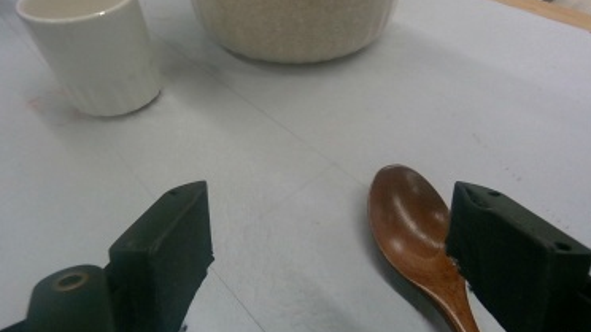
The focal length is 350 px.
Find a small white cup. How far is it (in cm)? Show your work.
Pixel: (86, 27)
Edge pixels: (49, 61), (146, 33)
Span in pixels = √((146 - 49)² + (61 - 33)²) = 101 px
Actual span ≈ 5.7 cm
Distance from the camera = focal length × actual span / span in pixels = 350 × 5.7 / 101 = 19.8 cm
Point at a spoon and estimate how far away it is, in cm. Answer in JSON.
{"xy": [409, 216], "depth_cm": 16.5}
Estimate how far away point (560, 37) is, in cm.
31.1
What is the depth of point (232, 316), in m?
0.150
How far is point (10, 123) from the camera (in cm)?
23.1
